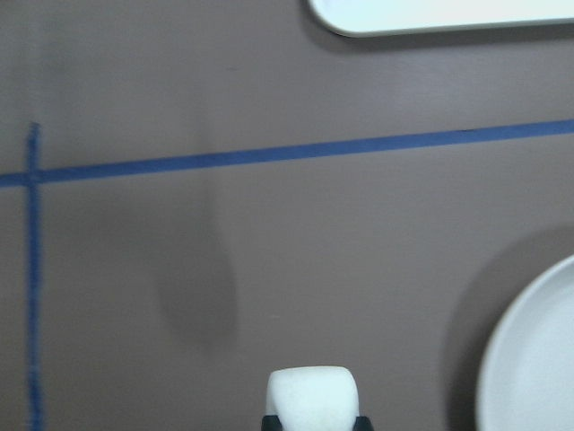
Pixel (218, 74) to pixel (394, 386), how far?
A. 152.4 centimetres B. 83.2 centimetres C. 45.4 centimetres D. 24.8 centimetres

D.

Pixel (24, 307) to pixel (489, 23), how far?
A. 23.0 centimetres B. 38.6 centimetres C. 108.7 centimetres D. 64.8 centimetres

B.

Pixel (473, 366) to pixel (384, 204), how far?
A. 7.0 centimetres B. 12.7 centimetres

B.

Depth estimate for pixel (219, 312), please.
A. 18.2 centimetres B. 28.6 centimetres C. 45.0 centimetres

B.

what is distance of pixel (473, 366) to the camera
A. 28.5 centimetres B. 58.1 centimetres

A.

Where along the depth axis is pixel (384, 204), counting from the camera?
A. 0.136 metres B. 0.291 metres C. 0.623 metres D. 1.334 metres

B.

